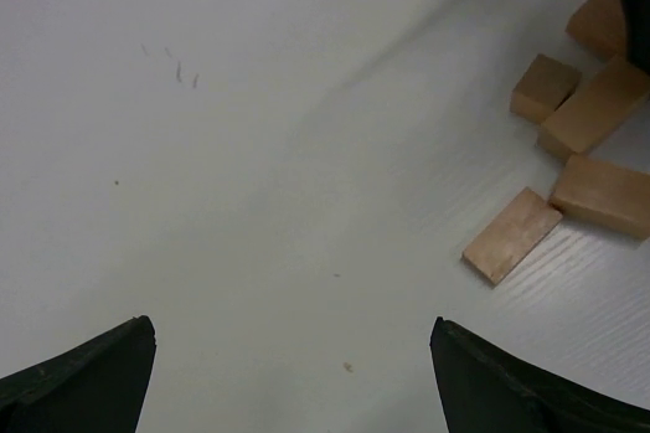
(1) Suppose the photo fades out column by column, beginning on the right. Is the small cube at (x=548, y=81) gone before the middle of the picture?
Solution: yes
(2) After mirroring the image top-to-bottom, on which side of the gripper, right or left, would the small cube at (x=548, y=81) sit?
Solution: right
